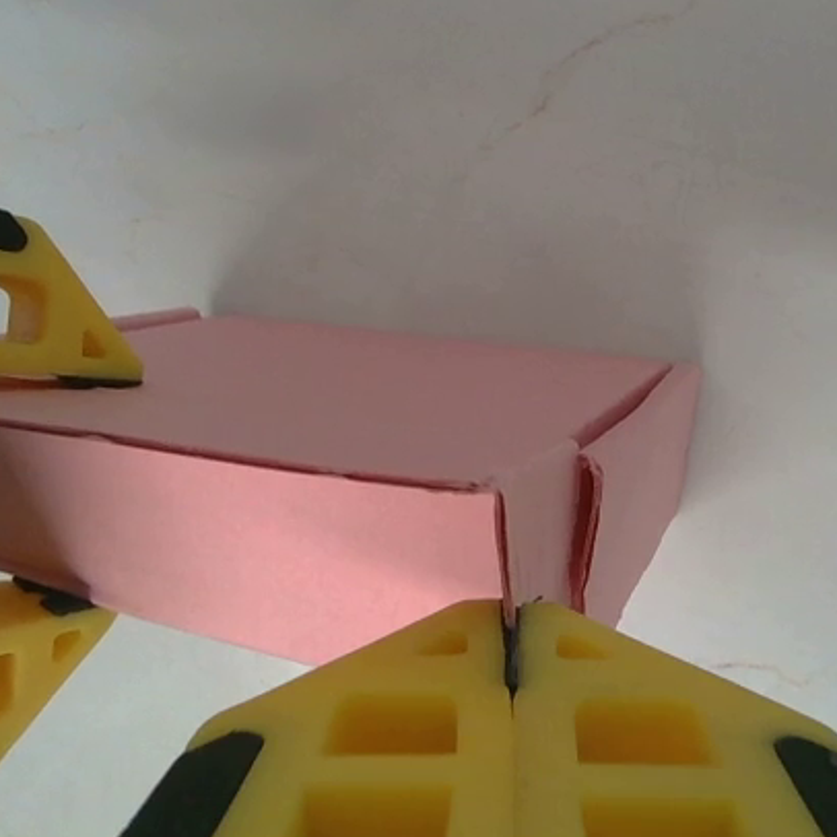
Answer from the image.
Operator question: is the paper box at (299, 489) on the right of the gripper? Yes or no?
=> No
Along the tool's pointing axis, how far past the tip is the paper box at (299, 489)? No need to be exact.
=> About 0.02 meters
